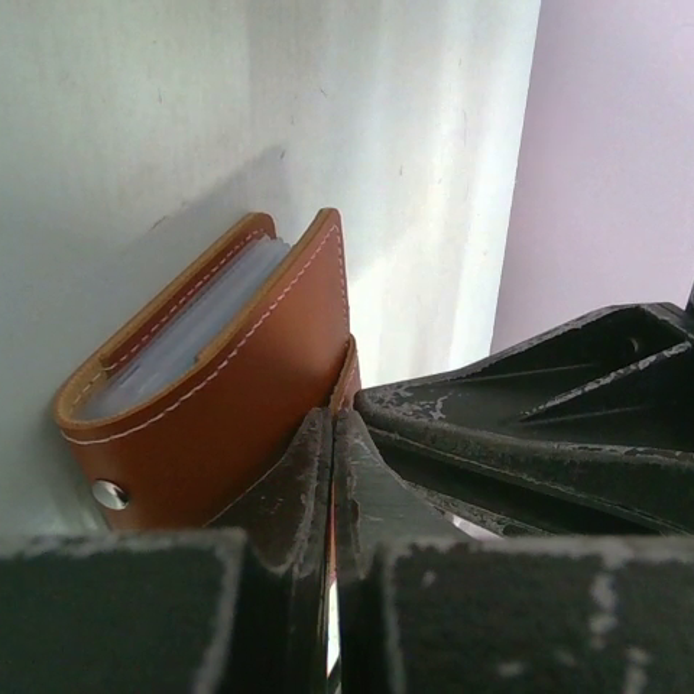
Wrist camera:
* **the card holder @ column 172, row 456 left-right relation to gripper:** left
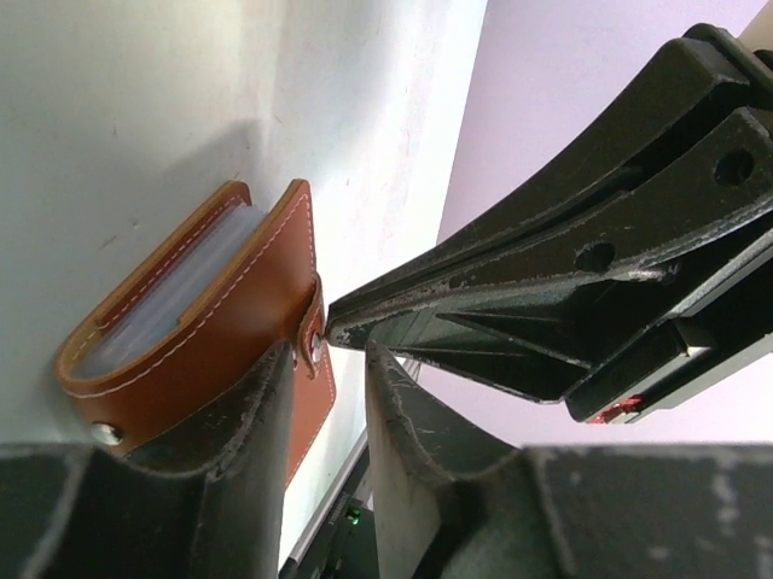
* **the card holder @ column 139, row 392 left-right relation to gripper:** left
